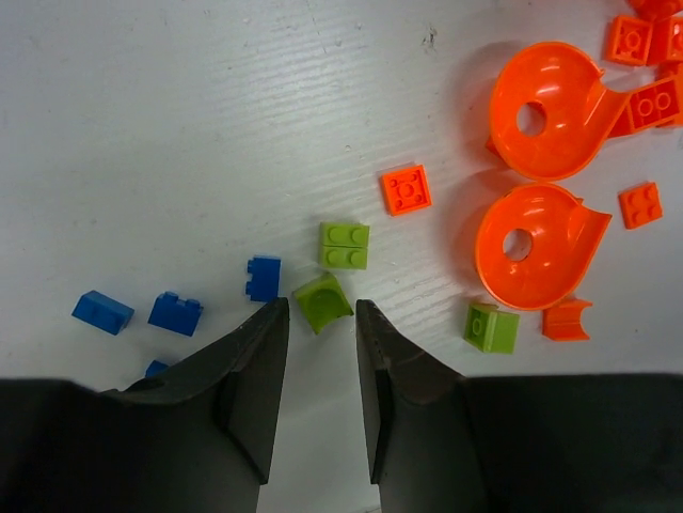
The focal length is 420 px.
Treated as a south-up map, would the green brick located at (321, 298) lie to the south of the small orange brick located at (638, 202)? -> no
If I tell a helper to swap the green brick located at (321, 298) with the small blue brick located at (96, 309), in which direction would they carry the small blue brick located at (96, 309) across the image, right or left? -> right
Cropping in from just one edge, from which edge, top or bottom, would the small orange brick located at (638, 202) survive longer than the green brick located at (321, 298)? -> bottom
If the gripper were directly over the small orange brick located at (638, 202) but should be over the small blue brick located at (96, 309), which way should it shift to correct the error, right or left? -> left
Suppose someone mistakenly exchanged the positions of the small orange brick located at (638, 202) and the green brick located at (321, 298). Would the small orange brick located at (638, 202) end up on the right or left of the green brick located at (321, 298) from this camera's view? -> left
